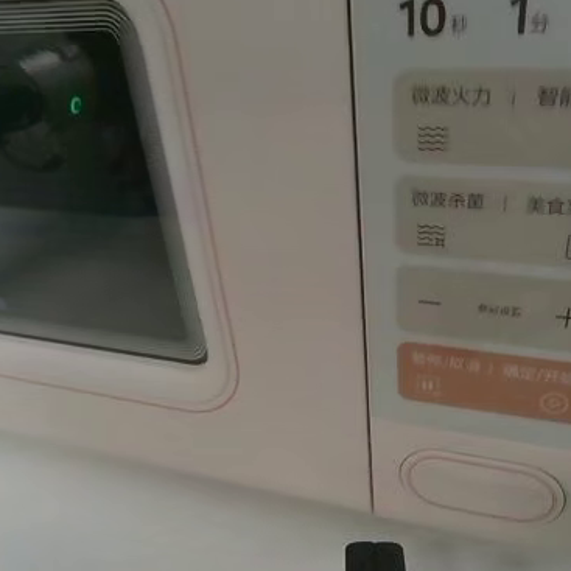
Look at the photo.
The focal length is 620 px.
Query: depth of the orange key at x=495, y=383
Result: 19.1 cm.
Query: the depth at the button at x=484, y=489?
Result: 21.7 cm.
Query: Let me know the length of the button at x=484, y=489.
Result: 5.6 cm.
